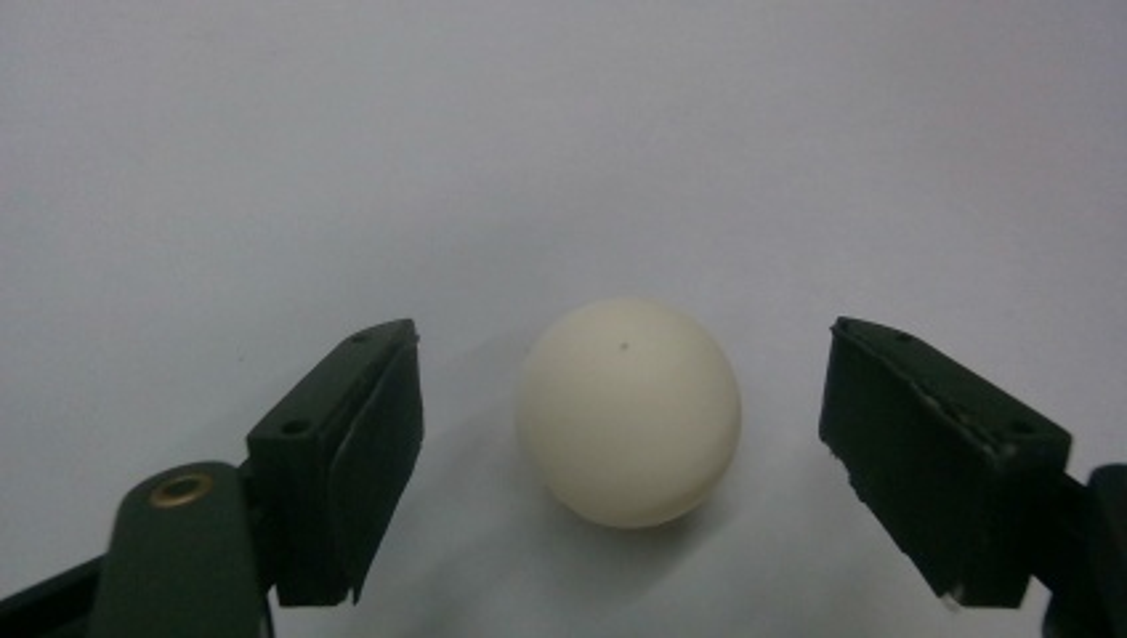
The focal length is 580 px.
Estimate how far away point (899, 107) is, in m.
0.210
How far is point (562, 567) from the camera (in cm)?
10.3
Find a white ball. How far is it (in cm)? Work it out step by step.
Location: (628, 408)
Edges: (628, 299), (628, 527)
Apparent size = 527 - 299 = 228 px
True size ~ 3.6 cm
Distance from the camera = focal length * true size / apparent size = 580 * 3.6 / 228 = 9.2 cm
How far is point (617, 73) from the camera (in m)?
0.202
